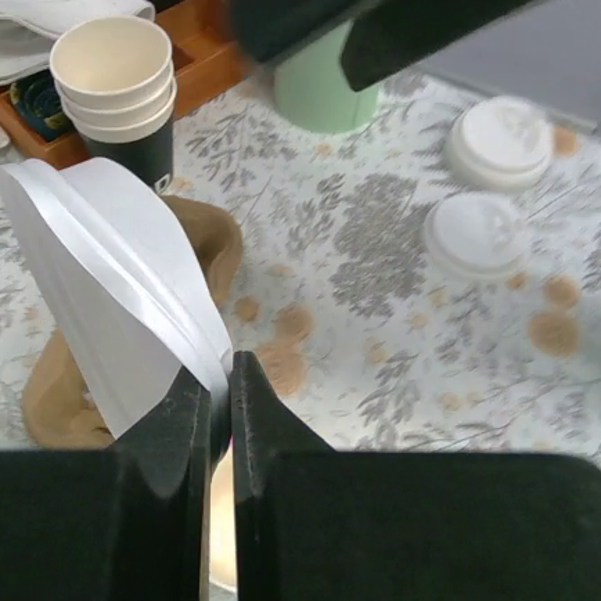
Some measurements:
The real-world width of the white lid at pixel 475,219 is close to 8 cm.
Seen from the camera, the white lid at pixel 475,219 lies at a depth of 50 cm.
